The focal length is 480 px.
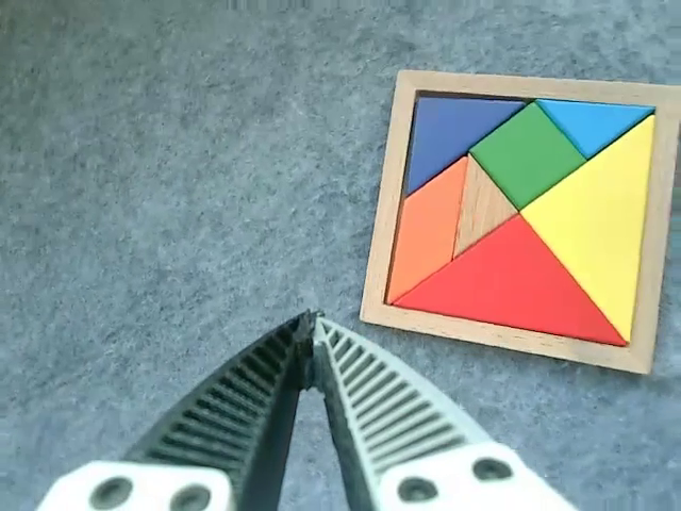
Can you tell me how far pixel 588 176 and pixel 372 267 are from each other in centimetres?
9.9

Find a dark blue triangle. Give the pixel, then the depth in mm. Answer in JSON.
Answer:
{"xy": [452, 128], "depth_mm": 220}

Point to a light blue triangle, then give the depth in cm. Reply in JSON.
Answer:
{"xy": [596, 119], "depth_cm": 20.6}

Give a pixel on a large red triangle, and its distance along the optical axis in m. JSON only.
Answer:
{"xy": [511, 281], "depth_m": 0.205}

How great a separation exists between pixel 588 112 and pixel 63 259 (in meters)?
0.272

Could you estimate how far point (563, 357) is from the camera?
0.653 ft

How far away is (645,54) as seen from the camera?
213 millimetres

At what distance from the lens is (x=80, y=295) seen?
259 mm

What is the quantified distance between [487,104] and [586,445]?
0.152 metres

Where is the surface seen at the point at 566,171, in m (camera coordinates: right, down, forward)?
(0.097, -0.036, 0.206)

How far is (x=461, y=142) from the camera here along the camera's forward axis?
218mm

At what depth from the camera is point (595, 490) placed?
198 millimetres

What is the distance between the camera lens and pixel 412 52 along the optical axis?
23.6 centimetres

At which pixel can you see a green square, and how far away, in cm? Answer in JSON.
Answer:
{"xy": [529, 152], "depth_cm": 21.1}

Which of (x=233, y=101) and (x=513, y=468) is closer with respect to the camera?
(x=513, y=468)

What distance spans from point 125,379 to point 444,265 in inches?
6.76

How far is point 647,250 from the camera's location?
197 millimetres

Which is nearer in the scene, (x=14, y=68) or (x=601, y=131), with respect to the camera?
(x=601, y=131)

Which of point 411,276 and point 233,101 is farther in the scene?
point 233,101

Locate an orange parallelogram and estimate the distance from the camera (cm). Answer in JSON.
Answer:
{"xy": [428, 228], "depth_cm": 21.7}

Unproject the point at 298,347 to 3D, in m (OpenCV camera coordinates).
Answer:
(-0.010, 0.022, 0.114)

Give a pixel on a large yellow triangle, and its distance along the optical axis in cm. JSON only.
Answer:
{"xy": [601, 224], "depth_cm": 20.1}

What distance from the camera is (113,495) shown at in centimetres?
7.2
